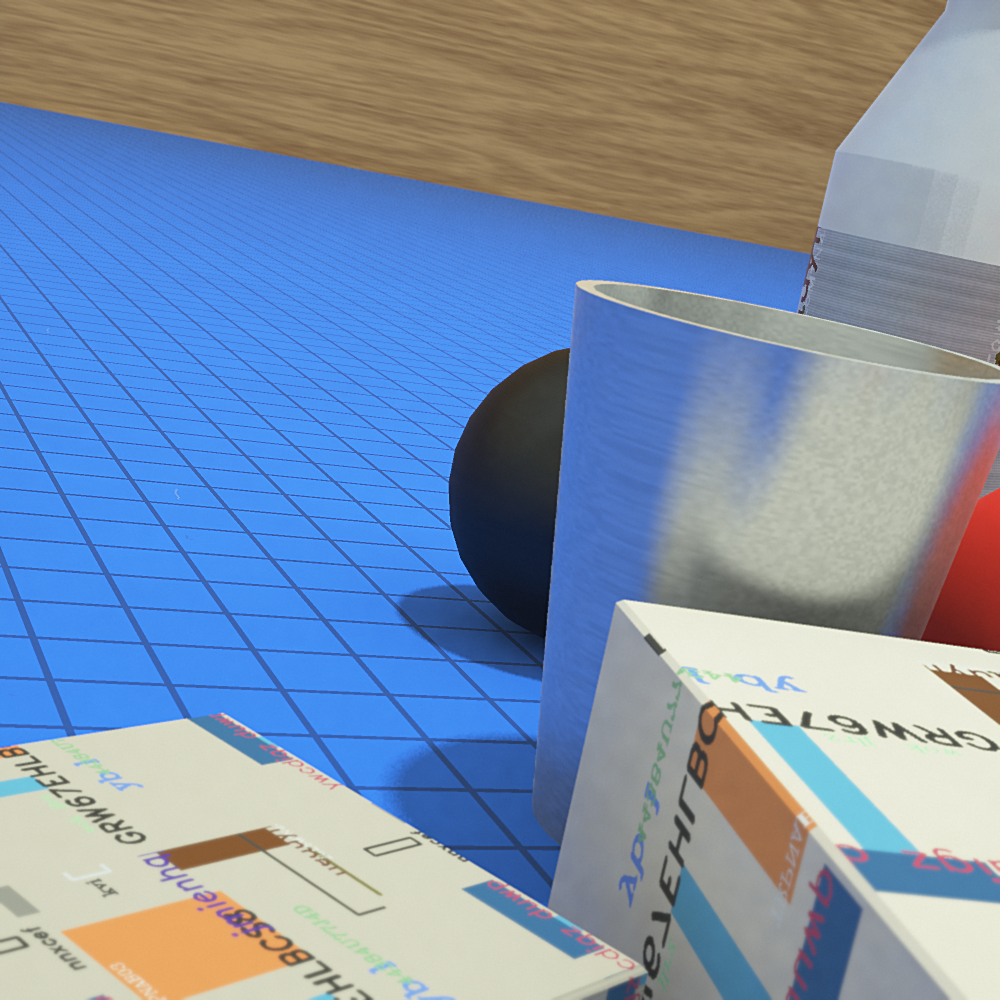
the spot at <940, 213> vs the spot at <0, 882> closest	spot at <0, 882>
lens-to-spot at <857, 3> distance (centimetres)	340.1
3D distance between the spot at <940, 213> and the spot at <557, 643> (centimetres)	14.9
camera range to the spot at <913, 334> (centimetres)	36.9
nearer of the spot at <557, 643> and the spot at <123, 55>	spot at <557, 643>
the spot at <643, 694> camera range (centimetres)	22.4
